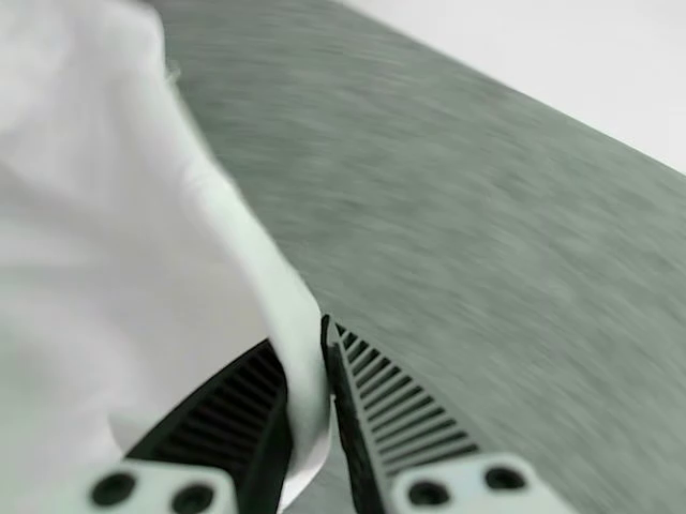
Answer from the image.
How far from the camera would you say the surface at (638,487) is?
24.8cm
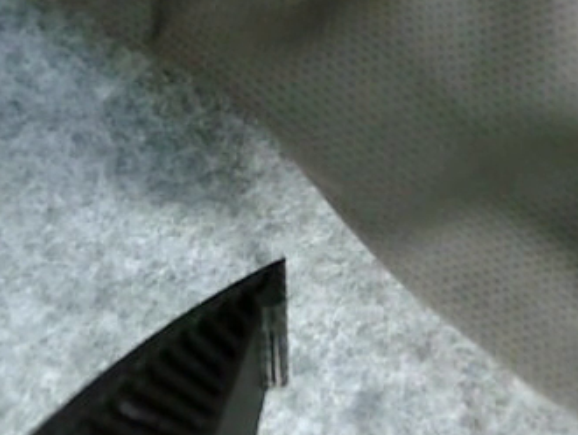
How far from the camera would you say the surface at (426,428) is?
14.2cm
